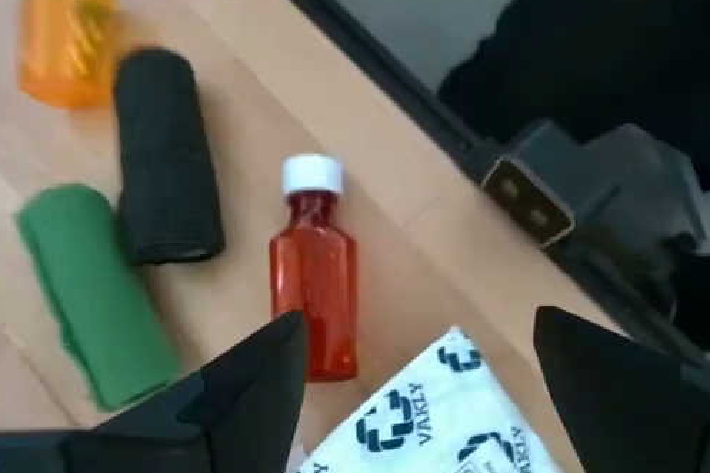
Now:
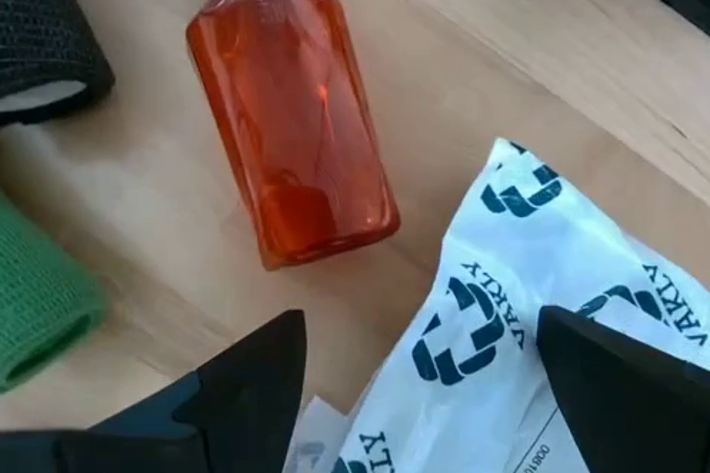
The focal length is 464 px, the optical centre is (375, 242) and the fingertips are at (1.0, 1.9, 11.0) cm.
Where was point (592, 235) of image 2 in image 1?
[488, 398]
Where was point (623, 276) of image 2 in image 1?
[499, 428]
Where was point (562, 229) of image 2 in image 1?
[473, 388]
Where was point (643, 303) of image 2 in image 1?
[506, 448]
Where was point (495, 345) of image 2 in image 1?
[404, 437]
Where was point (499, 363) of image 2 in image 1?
[404, 450]
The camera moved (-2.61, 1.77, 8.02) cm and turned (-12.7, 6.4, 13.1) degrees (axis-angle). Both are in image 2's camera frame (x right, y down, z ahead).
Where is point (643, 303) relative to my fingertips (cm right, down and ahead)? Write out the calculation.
Match in image 1: (506, 448)
Lens distortion: small
Corrected for the turn = (506, 448) rotated by (12.7, -6.4, -13.1) degrees = (474, 306)
Shift in x = 474 - 643 = -169 px
Pixels from centre = 474 - 375 = 99 px
Depth = (focal length * move right - pixels from centre * move ahead) / shift = (464 * (-2.61) - 99 * 8.02) / (-169) = (-1211.04 - 793.98) / (-169) = -2005.02 / (-169) = 11.9 cm
Right of the camera = (x - centre x) * depth / focal length = (643 - 375) * 11.9 / 464 = 6.9 cm
Down from the camera = (y - centre y) * depth / focal length = (303 - 242) * 11.9 / 464 = 1.6 cm
Offset = (right, down, depth) - fingertips = (6.9, 1.6, 11.9) - (1.0, 1.9, 11.0) = (5.9, -0.3, 0.9) cm
Is that point where the fingertips would close? no
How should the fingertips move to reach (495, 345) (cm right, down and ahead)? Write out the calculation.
Match in image 1: (404, 437)
Lens distortion: small
Corrected for the turn = (404, 437) rotated by (12.7, -6.4, -13.1) degrees = (381, 320)
Shift in x = 381 - 495 = -114 px
Pixels from centre = 381 - 375 = 6 px
Depth = (focal length * move right - pixels from centre * move ahead) / shift = (464 * (-2.61) - 6 * 8.02) / (-114) = (-1211.04 - 48.12) / (-114) = -1259.16 / (-114) = 11.0 cm
Right of the camera = (x - centre x) * depth / focal length = (495 - 375) * 11.0 / 464 = 2.8 cm
Down from the camera = (y - centre y) * depth / focal length = (345 - 242) * 11.0 / 464 = 2.4 cm
Offset = (right, down, depth) - fingertips = (2.8, 2.4, 11.0) - (1.0, 1.9, 11.0) = (1.8, 0.5, 0.0) cm
Is that point where the fingertips would close? yes
